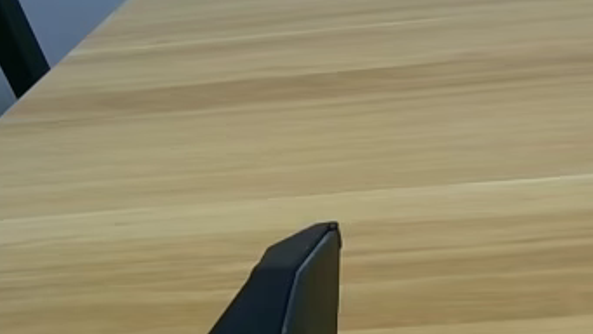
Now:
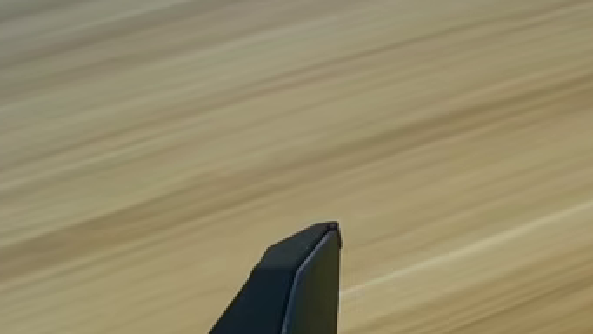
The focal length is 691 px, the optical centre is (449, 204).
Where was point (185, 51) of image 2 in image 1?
out of view
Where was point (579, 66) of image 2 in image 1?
out of view
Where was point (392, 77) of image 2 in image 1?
out of view
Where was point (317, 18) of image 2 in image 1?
out of view
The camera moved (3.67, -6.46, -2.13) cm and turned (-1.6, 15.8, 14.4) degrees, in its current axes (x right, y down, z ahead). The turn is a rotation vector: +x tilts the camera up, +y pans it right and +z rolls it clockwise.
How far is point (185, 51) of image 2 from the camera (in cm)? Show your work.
Same point in image 1: out of view, so can't triangulate
Depth ~ 47.6 cm
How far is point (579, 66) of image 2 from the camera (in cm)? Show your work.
Same point in image 1: out of view, so can't triangulate
Depth ~ 40.2 cm
